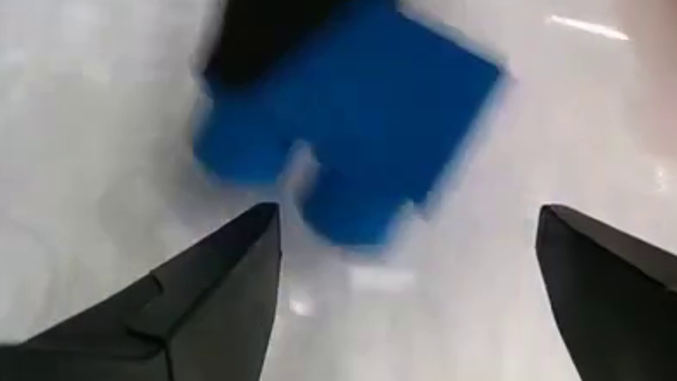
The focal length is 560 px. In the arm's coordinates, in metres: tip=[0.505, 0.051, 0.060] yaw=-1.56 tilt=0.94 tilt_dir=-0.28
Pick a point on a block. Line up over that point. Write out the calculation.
Block: pixel (350, 116)
Going straight down, the gripper lands at: (317, 304)
Gap right in the picture: about -0.014 m, after correcting for the viewing angle (in raw pixels, the point is right of the landing spot)
Gap up in the picture: about 0.024 m
Picture right, in the arm's axes = (cos(yaw), sin(yaw)) = (cos(-1.56), sin(-1.56)) = (0.011, -1.000)
Picture up, in the arm's axes = (-sin(yaw), cos(yaw)) = (1.000, 0.011)
Move = gap right * picture right + gap up * picture up = -0.014 * (0.011, -1.000) + 0.024 * (1.000, 0.011) = (0.024, 0.014) m
New position = tip + move = (0.505, 0.051) + (0.024, 0.014) = (0.529, 0.065) m
Length of the move = sqrt(0.024^2 + 0.014^2) = 0.028 m
Lined up before moving (within 0.02 m)? 0.028 >= 0.02, so no
